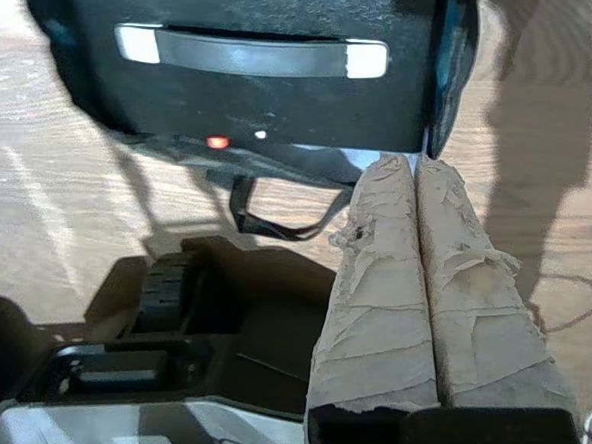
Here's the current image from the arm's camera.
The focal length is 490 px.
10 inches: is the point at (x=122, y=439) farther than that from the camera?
yes

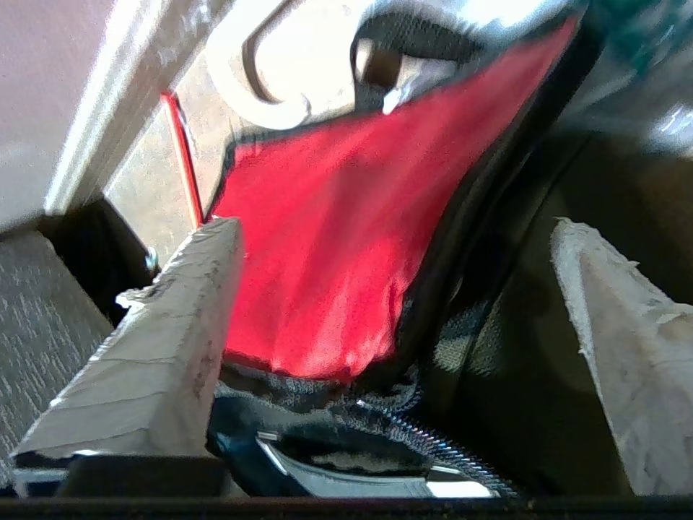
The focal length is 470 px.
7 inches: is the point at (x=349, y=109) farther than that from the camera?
yes

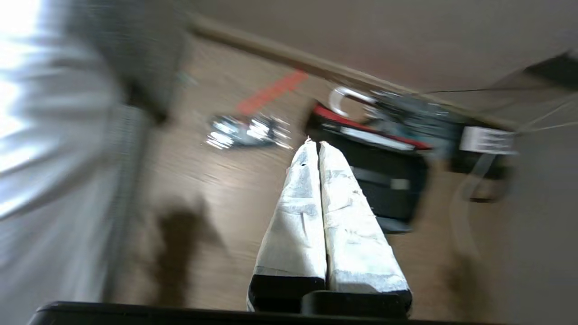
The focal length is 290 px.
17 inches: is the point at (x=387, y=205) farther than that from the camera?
yes

